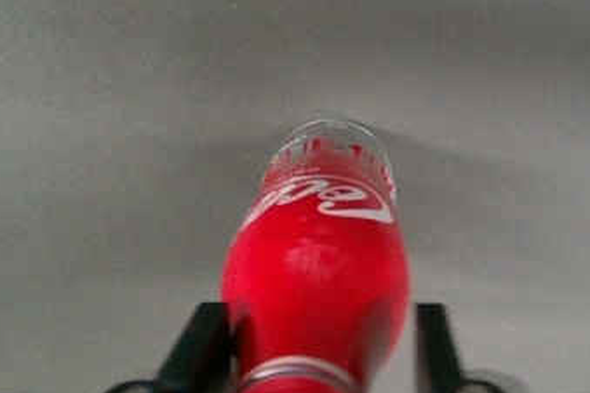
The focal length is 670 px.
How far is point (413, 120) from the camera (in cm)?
28.6
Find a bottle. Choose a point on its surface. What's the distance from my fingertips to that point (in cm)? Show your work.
Where the fingertips would meet: pixel (314, 338), depth ≈ 15.5 cm
Bottle: pixel (315, 286), depth ≈ 15.3 cm
Forward = object depth − fingertip depth = 15.3 − 15.5 = -0.2 cm
Right of the fingertips ≈ 0.0 cm
Down from the fingertips ≈ -1.3 cm
Total distance = √(forward² + right² + down²) = √((-0.2)² + 0.0² + (-1.3)²) = 1.3 cm
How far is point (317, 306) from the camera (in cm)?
14.9
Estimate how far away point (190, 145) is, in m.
0.287
